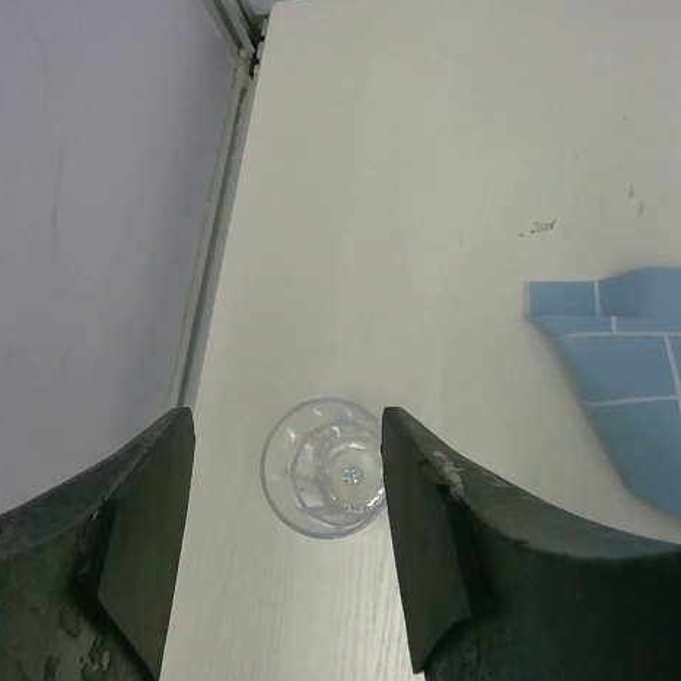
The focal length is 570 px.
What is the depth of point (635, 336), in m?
0.389
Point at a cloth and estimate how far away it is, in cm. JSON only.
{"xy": [652, 341], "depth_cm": 38.5}
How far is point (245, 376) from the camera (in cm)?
47.6
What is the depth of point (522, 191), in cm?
44.7
